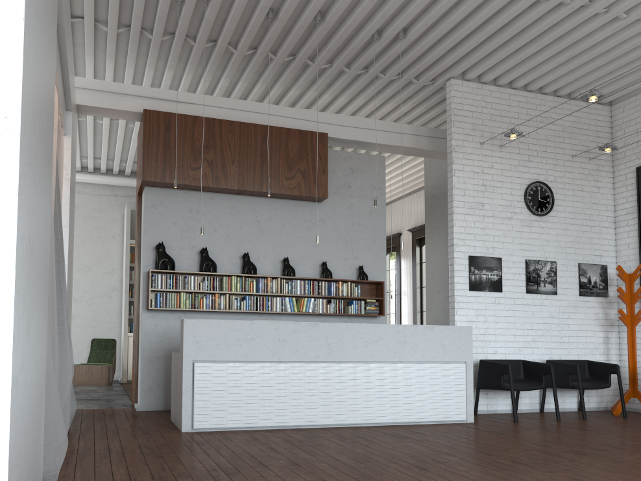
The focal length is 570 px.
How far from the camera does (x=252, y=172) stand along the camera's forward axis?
25.4 ft

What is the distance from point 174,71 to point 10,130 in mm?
6213

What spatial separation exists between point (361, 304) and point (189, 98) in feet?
12.0

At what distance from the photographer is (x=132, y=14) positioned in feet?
21.7

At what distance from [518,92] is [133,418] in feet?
22.6

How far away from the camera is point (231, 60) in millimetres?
7675

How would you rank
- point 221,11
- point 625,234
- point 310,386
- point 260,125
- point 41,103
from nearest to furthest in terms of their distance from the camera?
point 41,103, point 310,386, point 221,11, point 260,125, point 625,234

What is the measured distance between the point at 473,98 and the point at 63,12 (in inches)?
224

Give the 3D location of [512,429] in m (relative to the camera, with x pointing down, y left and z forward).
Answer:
(2.08, -2.09, 6.28)

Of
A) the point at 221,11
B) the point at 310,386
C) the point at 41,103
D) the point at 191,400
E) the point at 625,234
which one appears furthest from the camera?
the point at 625,234

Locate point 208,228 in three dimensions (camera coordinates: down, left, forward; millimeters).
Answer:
(-160, 1513, 7659)

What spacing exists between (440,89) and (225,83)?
3152 millimetres

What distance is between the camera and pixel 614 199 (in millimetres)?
9031

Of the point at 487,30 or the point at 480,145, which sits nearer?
the point at 487,30

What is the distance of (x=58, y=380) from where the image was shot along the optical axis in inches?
171

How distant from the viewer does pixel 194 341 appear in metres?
5.64

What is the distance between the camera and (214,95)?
8.69 metres

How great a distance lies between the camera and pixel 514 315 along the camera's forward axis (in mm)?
8034

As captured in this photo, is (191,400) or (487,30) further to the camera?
(487,30)

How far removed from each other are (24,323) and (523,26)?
21.6ft

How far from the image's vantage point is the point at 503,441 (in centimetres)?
546

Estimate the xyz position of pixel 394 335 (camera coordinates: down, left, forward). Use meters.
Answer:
(1.09, -0.84, 6.51)
